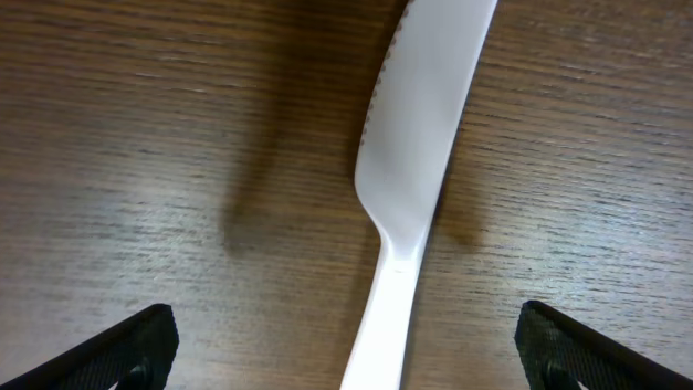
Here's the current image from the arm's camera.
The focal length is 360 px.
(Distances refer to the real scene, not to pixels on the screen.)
Distance, point (277, 169) to point (104, 16)?
5.2 cm.
What's the camera's distance to point (277, 169)?
9.7 cm.
From where this photo was taken, how far away is point (185, 155)?
9.6 cm.
Depth-wise, point (274, 141) or point (443, 331): which comes first?
Point (274, 141).
Which is farther out, point (31, 269) or point (104, 16)?
Point (31, 269).
Point (412, 40) is how far from the camera?
7.9 cm.
How far are point (185, 155) and point (31, 269) from each other?
7.2 cm.
